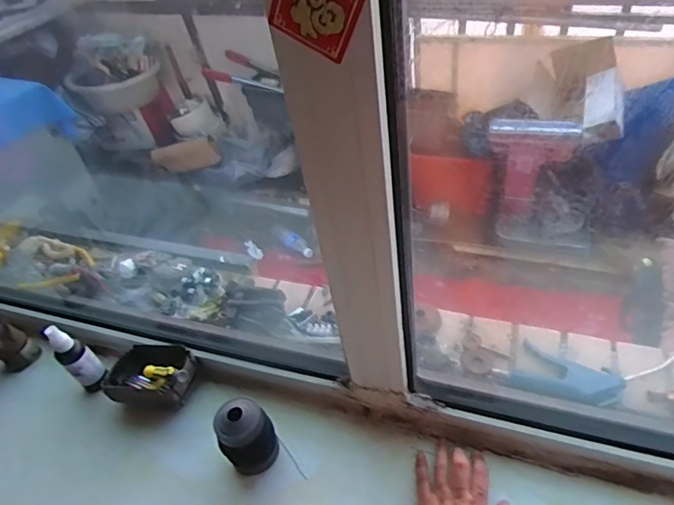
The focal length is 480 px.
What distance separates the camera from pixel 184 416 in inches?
27.69

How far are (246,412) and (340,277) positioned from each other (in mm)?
231

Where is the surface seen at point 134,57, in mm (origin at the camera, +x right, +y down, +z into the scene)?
(-735, -716, 1827)

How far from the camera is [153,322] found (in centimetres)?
80.4

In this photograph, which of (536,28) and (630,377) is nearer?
(630,377)

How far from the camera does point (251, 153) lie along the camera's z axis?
6.127ft

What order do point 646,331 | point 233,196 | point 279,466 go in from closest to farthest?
point 279,466 < point 646,331 < point 233,196

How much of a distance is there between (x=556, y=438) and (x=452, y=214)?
3.835ft

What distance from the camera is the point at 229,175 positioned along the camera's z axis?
1.806 m

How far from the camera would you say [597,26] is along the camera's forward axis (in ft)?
4.657

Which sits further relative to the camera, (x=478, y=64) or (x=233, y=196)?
(x=233, y=196)

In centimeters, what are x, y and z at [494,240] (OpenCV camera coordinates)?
(55.8, -4.1, 164.0)

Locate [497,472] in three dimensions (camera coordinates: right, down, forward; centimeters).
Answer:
(20.0, 27.5, 57.8)

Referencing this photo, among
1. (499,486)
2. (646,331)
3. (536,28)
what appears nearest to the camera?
(499,486)

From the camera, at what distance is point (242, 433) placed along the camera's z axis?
580 millimetres

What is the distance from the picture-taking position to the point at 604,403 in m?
0.581

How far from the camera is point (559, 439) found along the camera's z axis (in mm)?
579

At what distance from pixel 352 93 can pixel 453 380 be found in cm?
45.7

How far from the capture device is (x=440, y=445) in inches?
23.88

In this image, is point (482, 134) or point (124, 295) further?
point (482, 134)

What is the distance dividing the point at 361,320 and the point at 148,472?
37.3 centimetres

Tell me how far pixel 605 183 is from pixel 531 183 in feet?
0.744

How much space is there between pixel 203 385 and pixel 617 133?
4.430 ft
